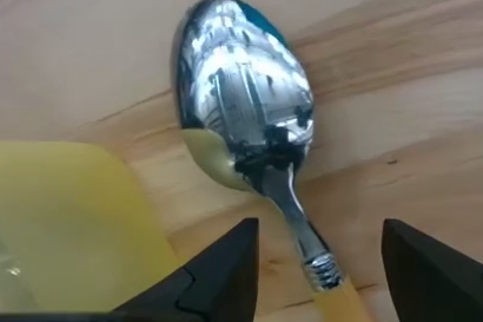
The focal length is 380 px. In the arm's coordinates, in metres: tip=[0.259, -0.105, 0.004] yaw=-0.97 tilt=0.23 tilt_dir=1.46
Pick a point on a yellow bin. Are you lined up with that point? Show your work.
Yellow bin: pixel (37, 207)
Where the gripper would land: (326, 218)
Offset right in the picture ≈ -0.074 m
Offset up in the picture ≈ 0.010 m
Picture right, in the arm's axes = (cos(yaw), sin(yaw)) = (cos(-0.97), sin(-0.97)) = (0.565, -0.825)
Picture up, in the arm's axes = (-sin(yaw), cos(yaw)) = (0.825, 0.565)
Move = offset right × picture right + offset up × picture up = -0.074 × (0.565, -0.825) + 0.010 × (0.825, 0.565) = (-0.034, 0.067) m
Goal = tip + move = (0.259, -0.105) + (-0.034, 0.067) = (0.225, -0.038) m
Distance to move = √((-0.034)² + 0.067²) = 0.075 m
Lined up (within 0.02 m)? 0.075 ≥ 0.02, so no
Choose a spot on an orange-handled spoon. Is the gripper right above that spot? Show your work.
Orange-handled spoon: pixel (246, 85)
Where the gripper would land: (326, 218)
Offset right in the picture ≈ -0.021 m
Offset up in the picture ≈ 0.041 m
Picture right, in the arm's axes = (cos(yaw), sin(yaw)) = (cos(-0.97), sin(-0.97)) = (0.565, -0.825)
Picture up, in the arm's axes = (-sin(yaw), cos(yaw)) = (0.825, 0.565)
Move = offset right × picture right + offset up × picture up = -0.021 × (0.565, -0.825) + 0.041 × (0.825, 0.565) = (0.022, 0.040) m
Goal = tip + move = (0.259, -0.105) + (0.022, 0.040) = (0.281, -0.065) m
Distance to move = √(0.022² + 0.040²) = 0.046 m
Lined up (within 0.02 m)? 0.046 ≥ 0.02, so no
